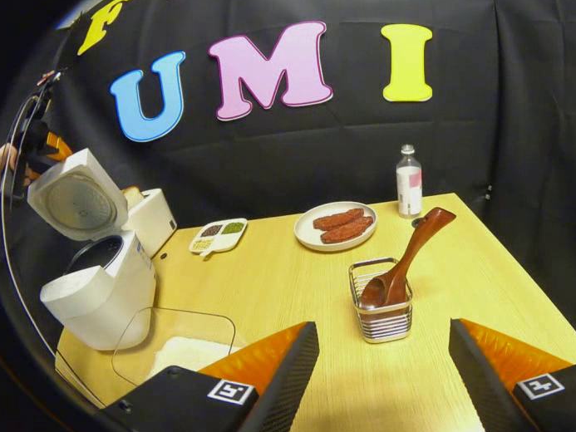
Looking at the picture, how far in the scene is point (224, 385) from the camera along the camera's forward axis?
0.077 meters

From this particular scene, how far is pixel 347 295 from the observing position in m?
0.430

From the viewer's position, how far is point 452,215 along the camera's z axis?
26.5 centimetres

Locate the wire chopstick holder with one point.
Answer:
(381,316)

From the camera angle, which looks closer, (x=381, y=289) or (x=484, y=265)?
(x=381, y=289)

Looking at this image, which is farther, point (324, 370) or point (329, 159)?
point (329, 159)

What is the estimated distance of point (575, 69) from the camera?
289 mm

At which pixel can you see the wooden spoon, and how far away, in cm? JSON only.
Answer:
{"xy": [411, 252], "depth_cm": 28.5}

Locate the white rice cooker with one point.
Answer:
[100,302]

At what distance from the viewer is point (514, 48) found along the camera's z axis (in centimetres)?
48.1

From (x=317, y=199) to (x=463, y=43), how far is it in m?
0.795

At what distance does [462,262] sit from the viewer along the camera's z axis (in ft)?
1.323

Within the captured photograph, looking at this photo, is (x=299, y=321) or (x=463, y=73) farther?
(x=463, y=73)

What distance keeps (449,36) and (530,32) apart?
302 millimetres

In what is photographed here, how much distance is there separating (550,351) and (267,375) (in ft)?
1.213

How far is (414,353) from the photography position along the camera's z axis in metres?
0.283

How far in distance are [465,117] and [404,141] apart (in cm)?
24.8

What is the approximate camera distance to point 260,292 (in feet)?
1.633

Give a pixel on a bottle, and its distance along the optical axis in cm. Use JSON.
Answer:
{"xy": [410, 192], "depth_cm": 57.2}

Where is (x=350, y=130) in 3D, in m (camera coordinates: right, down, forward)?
(0.174, -0.294, 0.751)

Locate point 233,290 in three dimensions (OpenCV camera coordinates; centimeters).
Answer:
(-11.9, 16.7, 52.3)

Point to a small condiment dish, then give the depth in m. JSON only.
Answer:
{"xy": [219, 234], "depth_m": 0.744}

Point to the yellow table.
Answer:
[362, 419]
